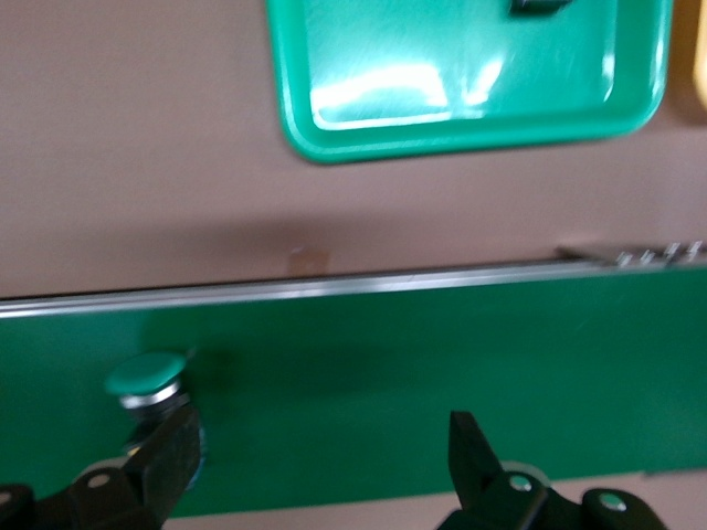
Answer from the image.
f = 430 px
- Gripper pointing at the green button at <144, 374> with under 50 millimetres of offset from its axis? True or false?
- false
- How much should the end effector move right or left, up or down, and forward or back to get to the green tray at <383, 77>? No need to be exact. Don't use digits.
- right by thirty-one millimetres / up by one hundred seventy-two millimetres / forward by one hundred forty-six millimetres
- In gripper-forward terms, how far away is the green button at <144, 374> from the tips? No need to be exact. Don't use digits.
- seventy-three millimetres
